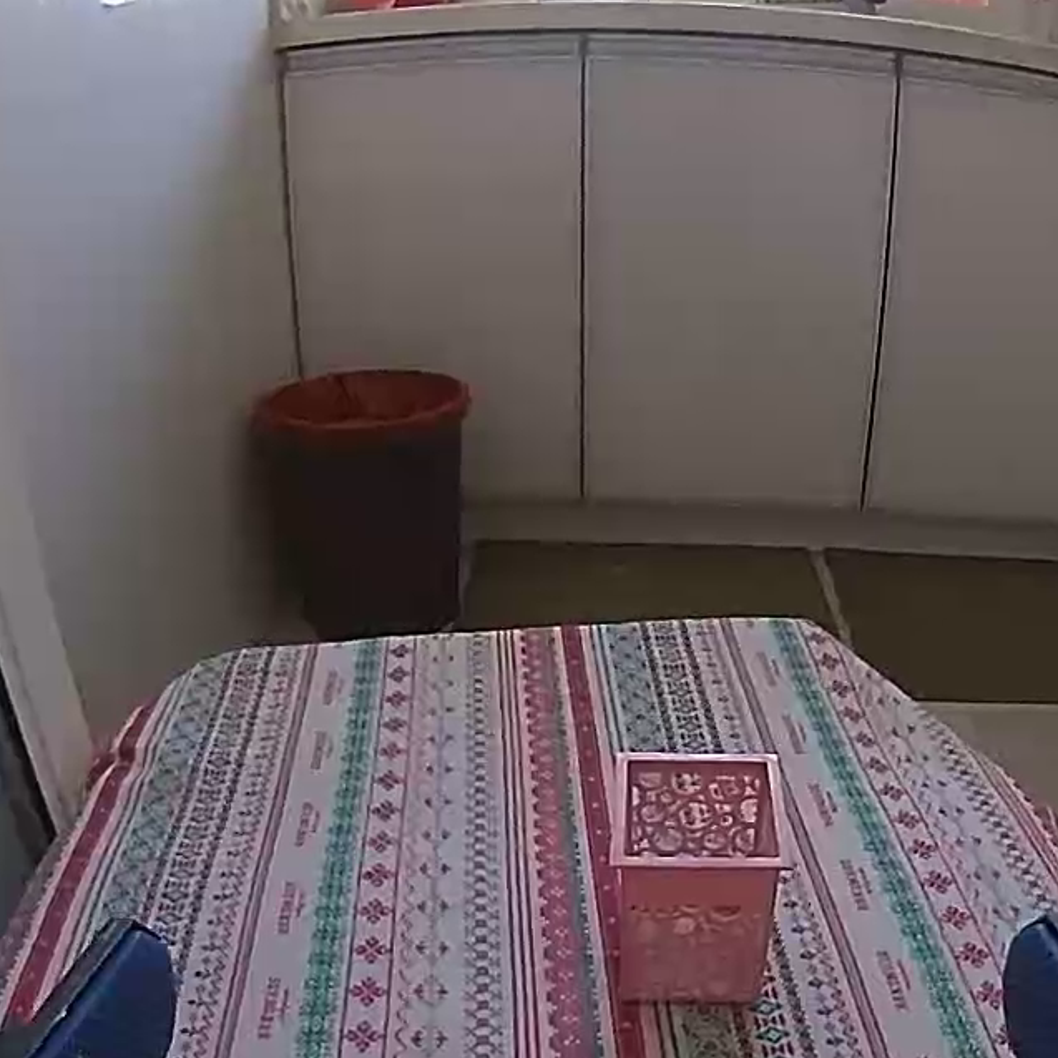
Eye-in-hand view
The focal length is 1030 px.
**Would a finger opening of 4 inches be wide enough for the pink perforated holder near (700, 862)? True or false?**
true

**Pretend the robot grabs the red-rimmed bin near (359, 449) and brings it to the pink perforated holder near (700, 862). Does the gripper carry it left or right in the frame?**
right

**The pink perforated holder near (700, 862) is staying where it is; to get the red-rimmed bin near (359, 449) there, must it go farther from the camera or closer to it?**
closer

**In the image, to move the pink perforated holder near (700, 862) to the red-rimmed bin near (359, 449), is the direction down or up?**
up

